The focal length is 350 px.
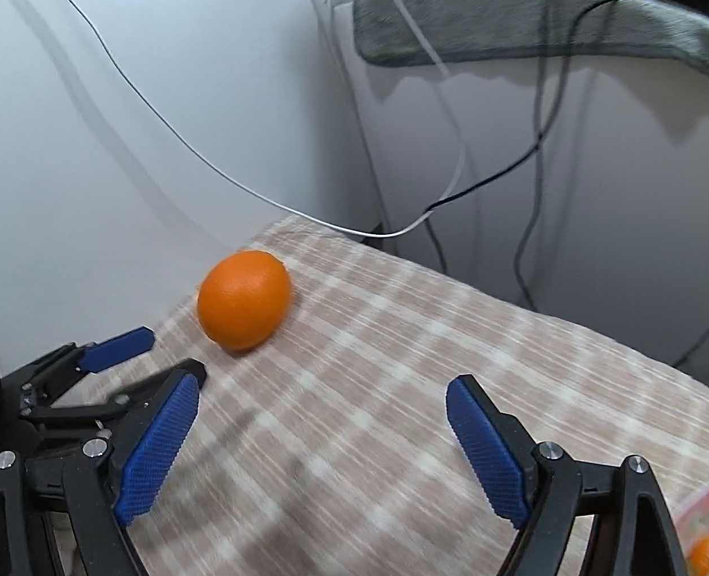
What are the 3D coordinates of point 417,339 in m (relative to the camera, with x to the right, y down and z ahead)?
(0.040, 0.033, 0.218)

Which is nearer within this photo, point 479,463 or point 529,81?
point 479,463

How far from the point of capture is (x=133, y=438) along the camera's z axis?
0.067 m

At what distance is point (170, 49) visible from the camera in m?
0.214

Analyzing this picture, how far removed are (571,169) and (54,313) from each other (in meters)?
0.477

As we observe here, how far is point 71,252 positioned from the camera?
0.216m

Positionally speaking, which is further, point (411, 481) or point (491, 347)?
point (491, 347)

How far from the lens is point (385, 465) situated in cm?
16.9

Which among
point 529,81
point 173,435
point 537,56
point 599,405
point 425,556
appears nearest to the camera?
point 173,435

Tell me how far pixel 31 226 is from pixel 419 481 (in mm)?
319

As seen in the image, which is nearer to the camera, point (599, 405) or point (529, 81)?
point (599, 405)

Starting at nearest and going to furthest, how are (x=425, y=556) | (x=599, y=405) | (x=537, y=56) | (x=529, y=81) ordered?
(x=425, y=556)
(x=599, y=405)
(x=537, y=56)
(x=529, y=81)

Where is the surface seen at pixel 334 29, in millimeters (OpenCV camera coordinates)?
(-15, -284, 309)

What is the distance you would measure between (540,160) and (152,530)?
42.8 cm

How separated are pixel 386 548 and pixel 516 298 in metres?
0.368

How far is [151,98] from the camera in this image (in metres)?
0.222

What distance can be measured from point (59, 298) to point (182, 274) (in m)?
0.125

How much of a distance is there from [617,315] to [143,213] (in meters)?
0.499

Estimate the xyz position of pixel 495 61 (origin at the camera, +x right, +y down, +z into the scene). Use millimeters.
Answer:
(128, -195, 240)

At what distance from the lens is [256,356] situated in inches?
9.46

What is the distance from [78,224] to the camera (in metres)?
0.214

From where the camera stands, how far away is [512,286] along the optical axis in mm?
420

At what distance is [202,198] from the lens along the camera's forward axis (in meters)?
0.299
